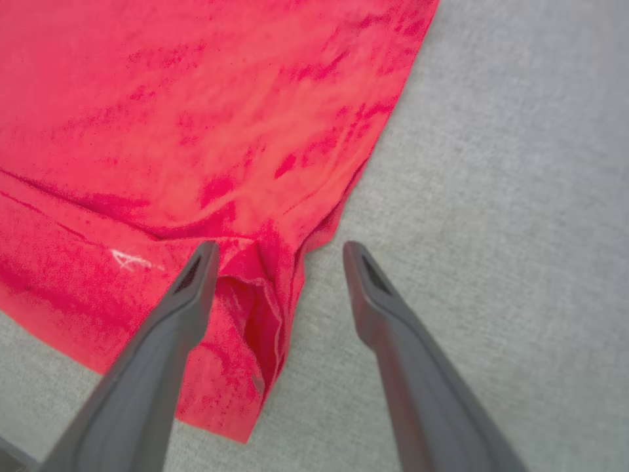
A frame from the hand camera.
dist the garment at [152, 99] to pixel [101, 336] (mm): 118
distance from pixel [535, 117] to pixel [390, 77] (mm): 76
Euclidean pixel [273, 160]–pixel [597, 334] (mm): 169
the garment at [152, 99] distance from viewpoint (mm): 150
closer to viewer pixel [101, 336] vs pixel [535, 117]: pixel [101, 336]
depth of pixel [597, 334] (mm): 157
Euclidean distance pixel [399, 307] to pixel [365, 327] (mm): 11
